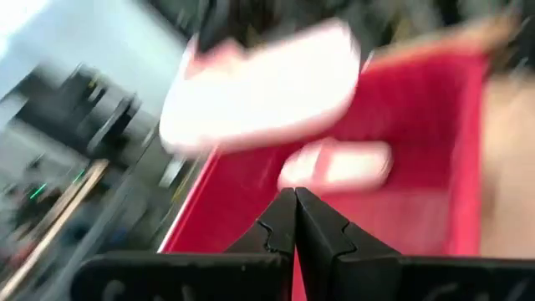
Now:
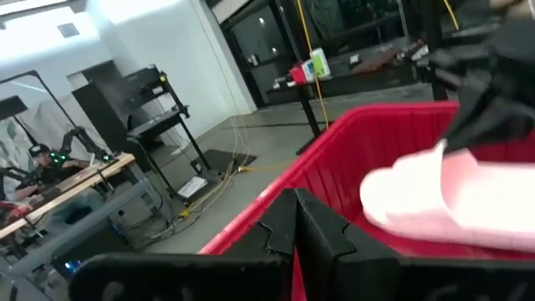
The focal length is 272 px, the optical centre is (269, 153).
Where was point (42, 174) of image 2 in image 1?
[27, 213]
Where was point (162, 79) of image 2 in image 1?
[97, 80]
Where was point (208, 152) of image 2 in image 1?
hidden
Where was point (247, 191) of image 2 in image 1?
hidden
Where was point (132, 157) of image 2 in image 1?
[104, 167]
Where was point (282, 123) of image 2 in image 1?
hidden
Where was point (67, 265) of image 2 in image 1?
hidden
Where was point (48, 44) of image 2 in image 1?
out of view
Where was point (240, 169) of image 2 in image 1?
hidden
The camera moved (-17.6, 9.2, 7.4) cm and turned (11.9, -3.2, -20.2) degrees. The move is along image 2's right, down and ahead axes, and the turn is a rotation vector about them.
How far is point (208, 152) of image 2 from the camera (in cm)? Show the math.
In image 1: hidden, so can't triangulate
Depth by eye ≈ 429.5 cm
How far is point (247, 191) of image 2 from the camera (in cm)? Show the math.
In image 1: hidden, so can't triangulate
Depth by eye ≈ 275.6 cm
